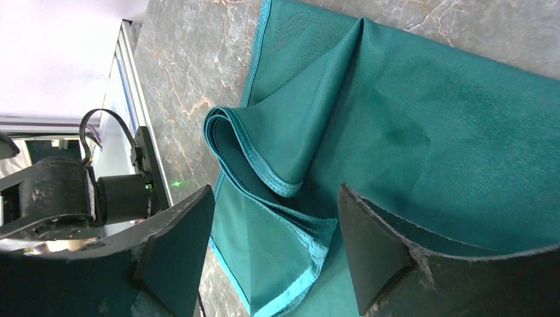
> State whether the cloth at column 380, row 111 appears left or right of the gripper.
Right.
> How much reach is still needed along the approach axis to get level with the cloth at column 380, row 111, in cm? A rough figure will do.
3 centimeters.
